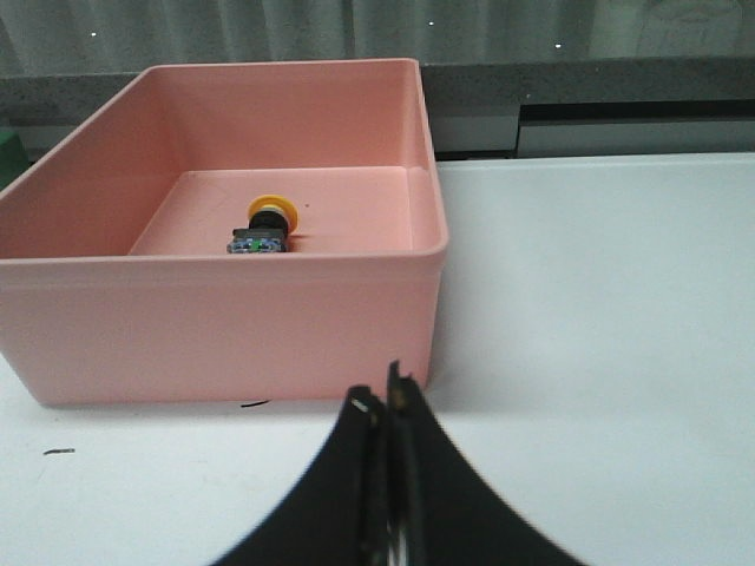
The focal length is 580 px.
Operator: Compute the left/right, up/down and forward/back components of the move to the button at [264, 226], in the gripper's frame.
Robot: left: 8.4 centimetres; down: 4.8 centimetres; forward: 30.7 centimetres
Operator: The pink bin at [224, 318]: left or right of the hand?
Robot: left
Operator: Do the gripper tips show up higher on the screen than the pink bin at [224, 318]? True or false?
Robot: false
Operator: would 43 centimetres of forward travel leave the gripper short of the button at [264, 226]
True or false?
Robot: false
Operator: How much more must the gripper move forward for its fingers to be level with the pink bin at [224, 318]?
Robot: 15.7 centimetres
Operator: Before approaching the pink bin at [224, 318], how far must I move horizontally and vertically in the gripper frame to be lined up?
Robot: left: 7.6 centimetres; down: 5.1 centimetres
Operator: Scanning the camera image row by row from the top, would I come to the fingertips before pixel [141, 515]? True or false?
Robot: true
